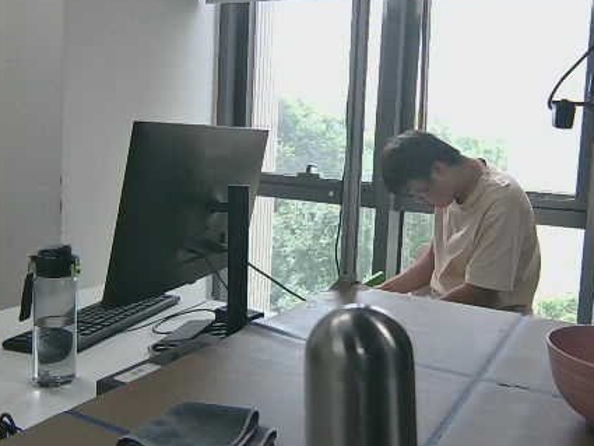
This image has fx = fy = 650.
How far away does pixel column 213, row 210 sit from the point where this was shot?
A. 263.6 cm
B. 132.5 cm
B
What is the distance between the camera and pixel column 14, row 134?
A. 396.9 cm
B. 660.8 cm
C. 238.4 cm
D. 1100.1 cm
C
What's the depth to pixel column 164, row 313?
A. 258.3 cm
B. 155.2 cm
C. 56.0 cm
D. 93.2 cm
B
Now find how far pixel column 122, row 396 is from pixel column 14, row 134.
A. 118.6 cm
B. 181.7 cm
B
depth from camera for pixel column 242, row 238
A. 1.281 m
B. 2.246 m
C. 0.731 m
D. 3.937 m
A
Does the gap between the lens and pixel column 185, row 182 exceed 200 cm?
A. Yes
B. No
B
